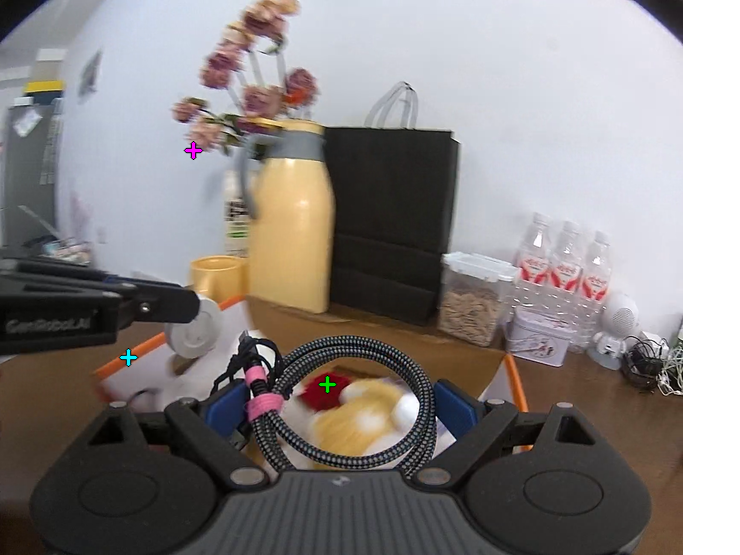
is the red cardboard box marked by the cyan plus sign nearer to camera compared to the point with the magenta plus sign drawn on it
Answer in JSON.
{"value": true}
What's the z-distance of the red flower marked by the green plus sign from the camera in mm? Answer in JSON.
{"value_mm": 280}
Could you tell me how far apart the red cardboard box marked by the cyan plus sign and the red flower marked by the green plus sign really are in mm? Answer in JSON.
{"value_mm": 182}
